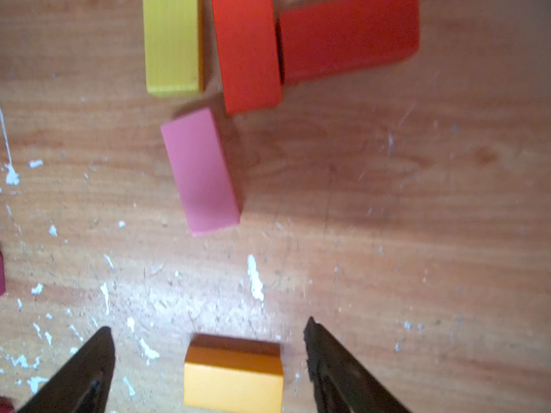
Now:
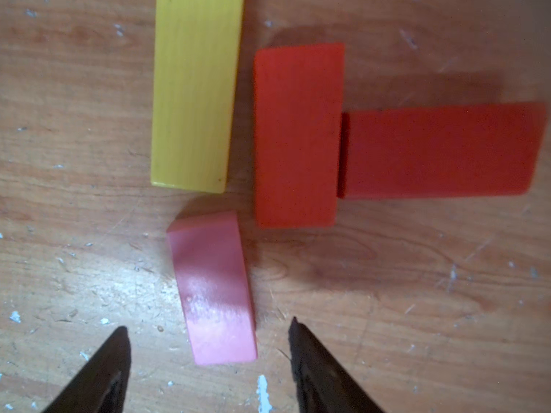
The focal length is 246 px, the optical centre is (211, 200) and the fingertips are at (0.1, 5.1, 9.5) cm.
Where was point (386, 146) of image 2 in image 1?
[309, 32]
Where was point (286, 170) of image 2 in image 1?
[240, 59]
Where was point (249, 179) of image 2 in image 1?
[219, 84]
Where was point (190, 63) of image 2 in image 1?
out of view
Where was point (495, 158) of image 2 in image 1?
[389, 25]
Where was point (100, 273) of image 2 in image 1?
[115, 182]
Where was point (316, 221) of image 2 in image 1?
[269, 100]
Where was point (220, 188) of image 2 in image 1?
[196, 85]
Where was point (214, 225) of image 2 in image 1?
[194, 113]
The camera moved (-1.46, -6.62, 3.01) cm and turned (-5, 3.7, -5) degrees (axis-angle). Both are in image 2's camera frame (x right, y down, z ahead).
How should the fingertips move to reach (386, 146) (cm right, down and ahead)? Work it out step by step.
In image 1: (309, 32)
Lens distortion: small, but non-square pixels can throw off triangulation
Depth ≈ 8.7 cm
Right of the camera = (x - centre x) * depth / focal length = (386 - 211) * 8.7 / 246 = 6.2 cm
Down from the camera = (y - centre y) * depth / focal length = (146 - 200) * 8.7 / 246 = -1.9 cm
Offset = (right, down, depth) - fingertips = (6.2, -1.9, 8.7) - (0.1, 5.1, 9.5) = (6.1, -7.0, -0.8) cm
If I closed now, would that point be between the fingertips? no
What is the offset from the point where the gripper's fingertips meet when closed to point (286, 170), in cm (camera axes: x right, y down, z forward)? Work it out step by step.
In image 1: (240, 59)
Lens distortion: small, but non-square pixels can throw off triangulation
Depth ≈ 9.1 cm
Right of the camera = (x - centre x) * depth / focal length = (286 - 211) * 9.1 / 246 = 2.8 cm
Down from the camera = (y - centre y) * depth / focal length = (170 - 200) * 9.1 / 246 = -1.1 cm
Offset = (right, down, depth) - fingertips = (2.8, -1.1, 9.1) - (0.1, 5.1, 9.5) = (2.7, -6.2, -0.4) cm
If I closed now, would that point be between the fingertips? no
